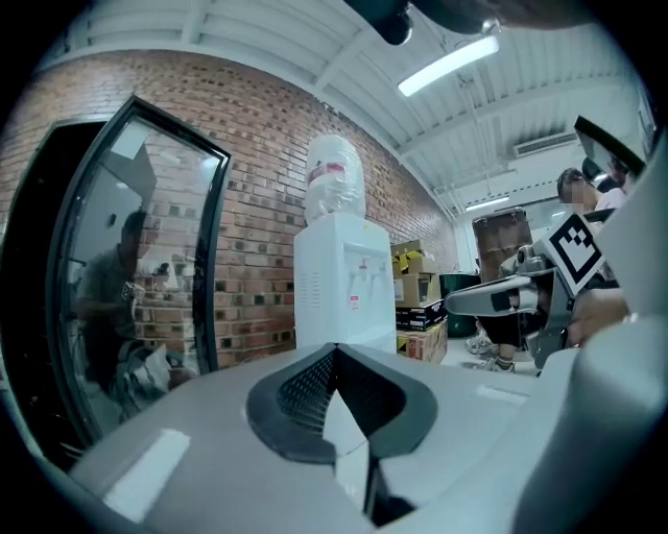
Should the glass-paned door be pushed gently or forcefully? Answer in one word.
Gently
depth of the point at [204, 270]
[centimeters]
Approximately 32.2cm
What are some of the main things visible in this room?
A water cooler with a bottle on top, stacked cardboard boxes, a glass-paned door, a brick wall, robotic equipment and people are in view.
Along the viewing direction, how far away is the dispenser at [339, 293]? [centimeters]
Approximately 42.9cm
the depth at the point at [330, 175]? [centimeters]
Approximately 56.3cm
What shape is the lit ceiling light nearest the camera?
A long, narrow bar
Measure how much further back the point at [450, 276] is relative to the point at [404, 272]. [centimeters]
Approximately 26.7cm
